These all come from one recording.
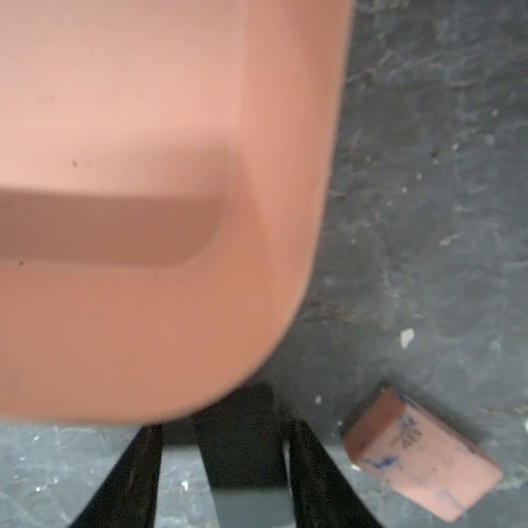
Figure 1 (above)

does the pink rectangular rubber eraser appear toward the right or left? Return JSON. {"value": "right"}
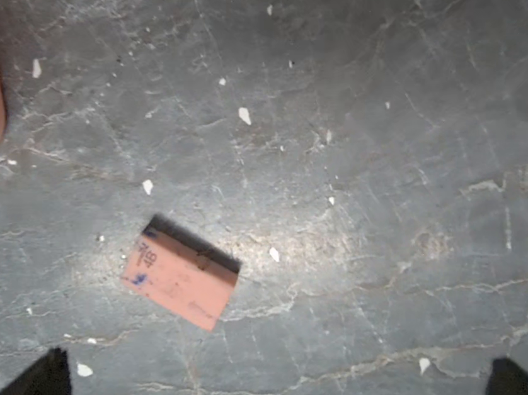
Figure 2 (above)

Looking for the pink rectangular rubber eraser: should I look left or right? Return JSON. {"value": "left"}
